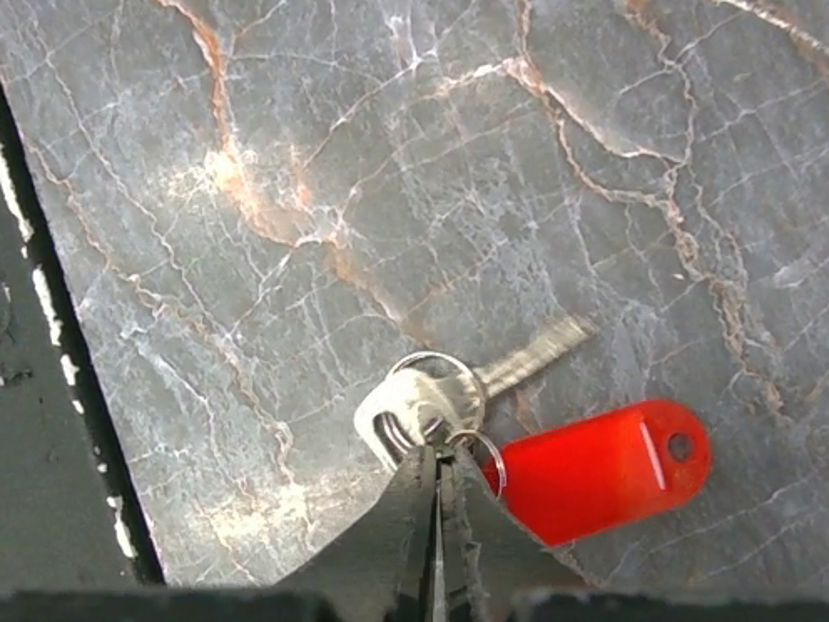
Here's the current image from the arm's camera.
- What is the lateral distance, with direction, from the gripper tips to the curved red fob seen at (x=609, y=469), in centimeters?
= right by 3.5
